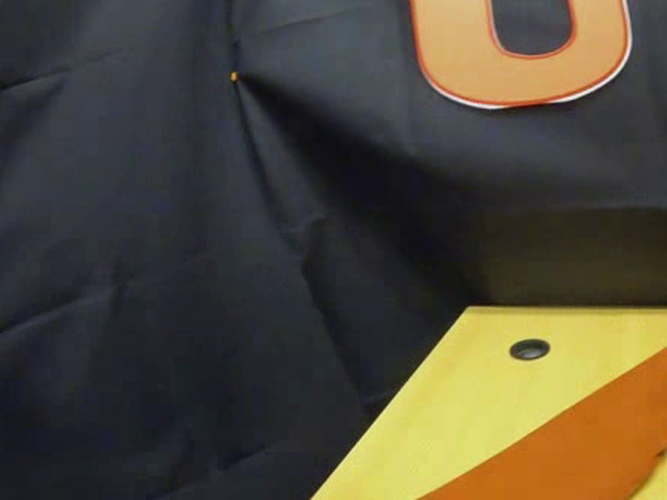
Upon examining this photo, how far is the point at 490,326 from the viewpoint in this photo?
2.213ft

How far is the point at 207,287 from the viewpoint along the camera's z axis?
69.7cm

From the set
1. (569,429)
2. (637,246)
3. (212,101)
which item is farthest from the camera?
(212,101)

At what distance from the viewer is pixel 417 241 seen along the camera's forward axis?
0.723m

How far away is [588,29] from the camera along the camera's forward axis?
1.543 ft

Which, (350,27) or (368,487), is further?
(350,27)

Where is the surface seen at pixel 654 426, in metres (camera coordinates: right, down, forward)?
(0.282, 0.178, 0.327)

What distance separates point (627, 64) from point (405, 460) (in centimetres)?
56.9

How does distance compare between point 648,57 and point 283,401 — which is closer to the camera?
point 648,57

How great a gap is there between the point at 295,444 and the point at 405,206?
1.568 ft

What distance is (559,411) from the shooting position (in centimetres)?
42.0

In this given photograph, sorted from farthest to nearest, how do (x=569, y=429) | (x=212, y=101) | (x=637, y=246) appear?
(x=212, y=101)
(x=637, y=246)
(x=569, y=429)

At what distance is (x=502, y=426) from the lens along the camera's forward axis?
430 mm

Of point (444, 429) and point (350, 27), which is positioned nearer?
point (444, 429)

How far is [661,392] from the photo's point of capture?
37.8 cm

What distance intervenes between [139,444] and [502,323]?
1.935ft

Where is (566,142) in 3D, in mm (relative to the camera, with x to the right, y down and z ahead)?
(271, -161, 523)

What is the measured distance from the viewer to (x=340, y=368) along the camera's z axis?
0.773 m

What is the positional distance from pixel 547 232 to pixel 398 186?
0.730 ft

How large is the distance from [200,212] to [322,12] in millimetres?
368

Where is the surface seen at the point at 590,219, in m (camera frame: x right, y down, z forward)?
(0.320, -0.054, 0.543)

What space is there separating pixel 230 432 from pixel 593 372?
56.3 centimetres

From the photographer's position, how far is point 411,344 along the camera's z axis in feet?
2.563
